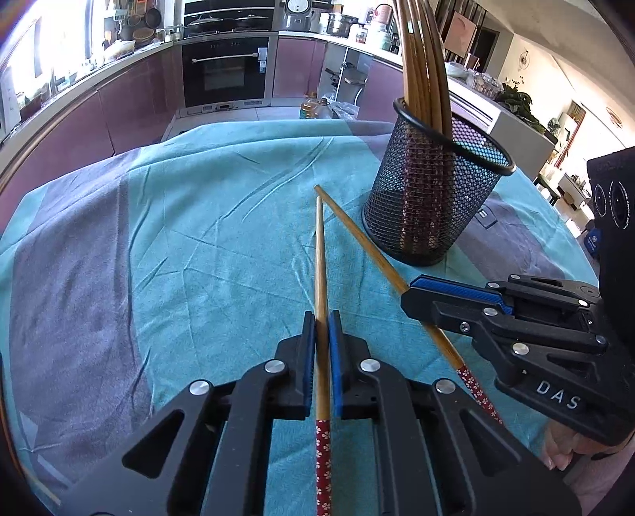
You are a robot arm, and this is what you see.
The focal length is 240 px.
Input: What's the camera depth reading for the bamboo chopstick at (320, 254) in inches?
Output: 5.7in
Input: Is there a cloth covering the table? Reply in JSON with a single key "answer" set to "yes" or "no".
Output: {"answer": "yes"}
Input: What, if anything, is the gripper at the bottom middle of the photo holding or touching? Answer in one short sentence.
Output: It has a wooden chopstick between its jaws.
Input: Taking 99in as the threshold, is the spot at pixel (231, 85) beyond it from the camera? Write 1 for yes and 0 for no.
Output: 0
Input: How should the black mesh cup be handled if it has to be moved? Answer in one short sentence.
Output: Grip it gently by its sides and keep it upright so that nothing falls out.
